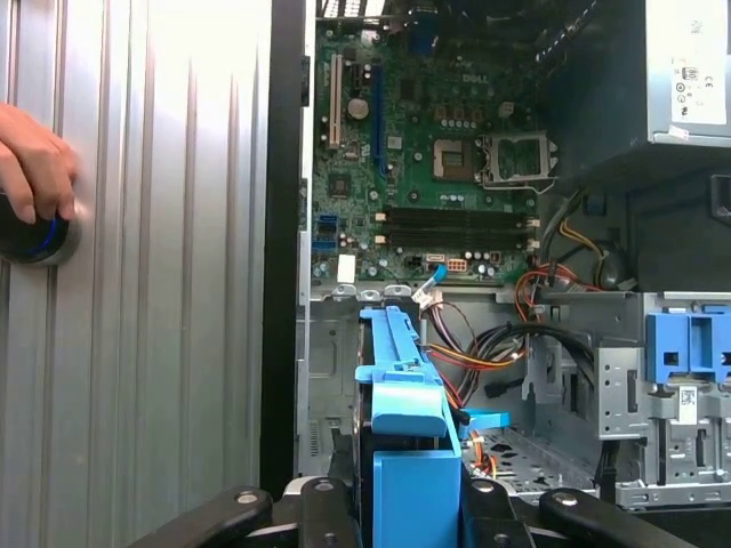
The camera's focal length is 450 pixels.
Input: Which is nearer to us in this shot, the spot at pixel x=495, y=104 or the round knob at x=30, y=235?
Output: round knob at x=30, y=235
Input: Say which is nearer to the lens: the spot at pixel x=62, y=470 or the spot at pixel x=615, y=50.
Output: spot at pixel x=615, y=50
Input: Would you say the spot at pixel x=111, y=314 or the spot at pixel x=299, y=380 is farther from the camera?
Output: spot at pixel x=111, y=314
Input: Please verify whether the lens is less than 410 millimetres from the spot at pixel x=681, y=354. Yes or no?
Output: yes
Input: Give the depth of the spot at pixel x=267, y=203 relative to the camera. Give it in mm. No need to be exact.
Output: 263
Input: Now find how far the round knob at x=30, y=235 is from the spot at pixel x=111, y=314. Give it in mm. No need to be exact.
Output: 92
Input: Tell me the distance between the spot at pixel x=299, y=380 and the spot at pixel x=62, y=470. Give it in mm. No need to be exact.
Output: 295
